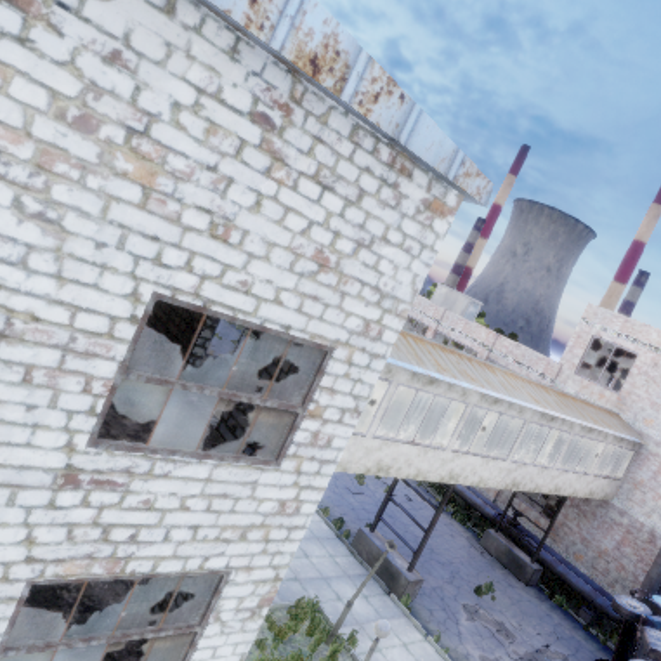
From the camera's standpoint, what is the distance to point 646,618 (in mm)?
16611

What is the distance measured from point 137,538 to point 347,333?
4.11 m

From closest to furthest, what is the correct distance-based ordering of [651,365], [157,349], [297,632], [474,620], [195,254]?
1. [195,254]
2. [297,632]
3. [157,349]
4. [474,620]
5. [651,365]

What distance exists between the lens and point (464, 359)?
1644cm

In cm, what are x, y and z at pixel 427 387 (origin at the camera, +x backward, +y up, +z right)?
(-1416, -147, 258)

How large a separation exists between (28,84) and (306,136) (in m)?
2.95

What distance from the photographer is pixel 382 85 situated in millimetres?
7233

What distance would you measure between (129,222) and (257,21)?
2615mm

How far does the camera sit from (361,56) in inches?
274

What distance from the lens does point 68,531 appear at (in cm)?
761

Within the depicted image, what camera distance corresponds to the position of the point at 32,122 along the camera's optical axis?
19.3ft

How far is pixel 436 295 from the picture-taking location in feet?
135

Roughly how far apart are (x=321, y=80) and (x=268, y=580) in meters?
7.96

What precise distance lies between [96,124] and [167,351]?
981 cm

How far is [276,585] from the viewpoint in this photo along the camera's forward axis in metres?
9.96

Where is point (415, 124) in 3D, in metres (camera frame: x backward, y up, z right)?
(-7.69, 2.89, 1.23)

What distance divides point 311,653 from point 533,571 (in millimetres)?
12375

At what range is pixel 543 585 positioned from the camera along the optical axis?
2314cm

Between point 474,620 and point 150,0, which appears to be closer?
point 150,0

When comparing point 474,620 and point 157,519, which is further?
point 474,620

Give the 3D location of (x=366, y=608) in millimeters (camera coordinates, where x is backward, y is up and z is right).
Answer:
(-16711, -8363, 1193)

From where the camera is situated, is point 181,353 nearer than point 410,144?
No

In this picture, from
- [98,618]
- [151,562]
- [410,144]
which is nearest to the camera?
[410,144]
